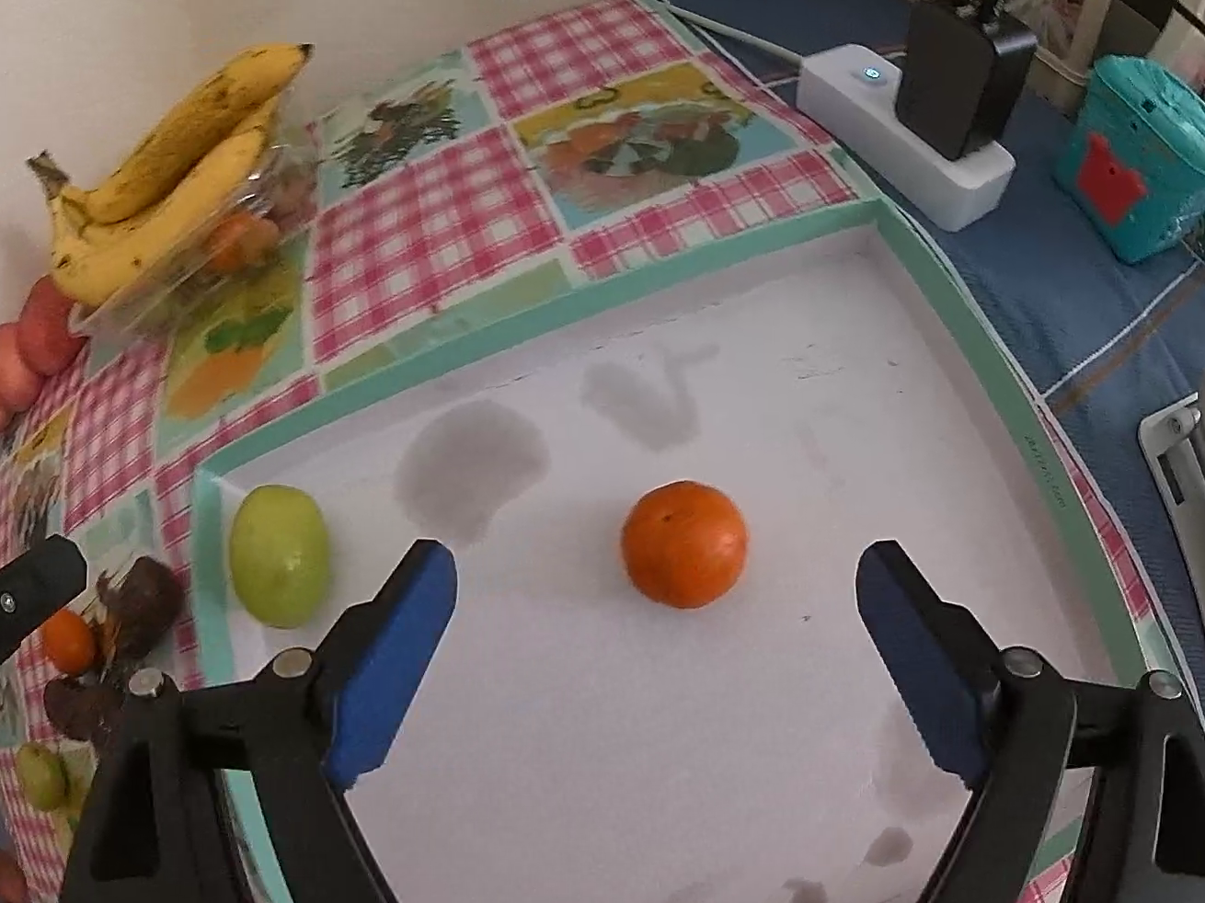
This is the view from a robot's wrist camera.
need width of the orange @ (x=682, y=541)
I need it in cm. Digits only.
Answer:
3.5
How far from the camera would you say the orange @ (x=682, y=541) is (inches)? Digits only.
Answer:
5.7
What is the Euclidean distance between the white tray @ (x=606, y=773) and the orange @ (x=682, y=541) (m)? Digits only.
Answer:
0.079
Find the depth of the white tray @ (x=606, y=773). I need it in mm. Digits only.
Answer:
142
